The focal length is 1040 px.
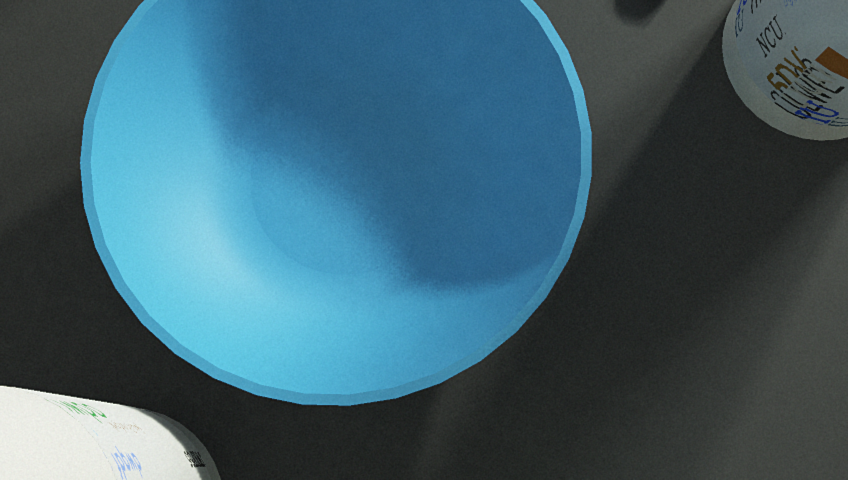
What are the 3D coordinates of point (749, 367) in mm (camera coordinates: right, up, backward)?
(102, -40, -325)

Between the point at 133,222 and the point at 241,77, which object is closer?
the point at 133,222

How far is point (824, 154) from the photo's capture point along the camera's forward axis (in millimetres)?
340

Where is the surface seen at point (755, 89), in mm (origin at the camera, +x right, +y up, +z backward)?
(106, 48, -331)

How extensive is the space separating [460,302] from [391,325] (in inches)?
0.88

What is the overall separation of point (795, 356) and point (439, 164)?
0.128 m

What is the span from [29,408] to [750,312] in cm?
22.2

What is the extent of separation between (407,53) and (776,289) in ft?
0.461

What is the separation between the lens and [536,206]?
0.312 metres

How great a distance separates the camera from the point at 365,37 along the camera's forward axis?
0.337 m

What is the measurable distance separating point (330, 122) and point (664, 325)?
125 millimetres

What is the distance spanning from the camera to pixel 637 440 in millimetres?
321

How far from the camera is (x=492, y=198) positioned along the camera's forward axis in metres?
0.326

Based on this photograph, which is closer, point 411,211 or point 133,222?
point 133,222

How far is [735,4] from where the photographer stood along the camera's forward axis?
0.341 metres

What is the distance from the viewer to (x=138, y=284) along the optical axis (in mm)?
294

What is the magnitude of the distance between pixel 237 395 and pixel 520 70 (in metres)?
0.134

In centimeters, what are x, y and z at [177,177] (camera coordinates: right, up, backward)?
(-7.7, 2.0, -32.3)

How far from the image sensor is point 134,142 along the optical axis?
313 mm

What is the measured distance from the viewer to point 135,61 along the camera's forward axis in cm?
30.9
